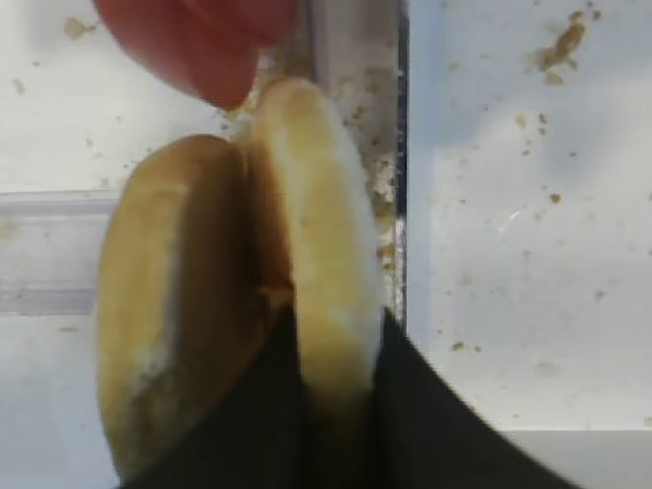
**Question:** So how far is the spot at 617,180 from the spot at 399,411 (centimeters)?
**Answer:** Looks like 12.6 cm.

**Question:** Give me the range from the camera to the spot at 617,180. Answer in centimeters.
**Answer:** Somewhere near 18.2 cm.

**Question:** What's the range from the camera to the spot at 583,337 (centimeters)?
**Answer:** The camera is 20.4 cm from the spot at 583,337.

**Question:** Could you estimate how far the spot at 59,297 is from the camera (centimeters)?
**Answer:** That's 20.8 cm.

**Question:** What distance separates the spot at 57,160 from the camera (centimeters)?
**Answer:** It's about 18.9 cm away.

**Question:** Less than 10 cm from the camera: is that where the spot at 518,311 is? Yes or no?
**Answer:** no

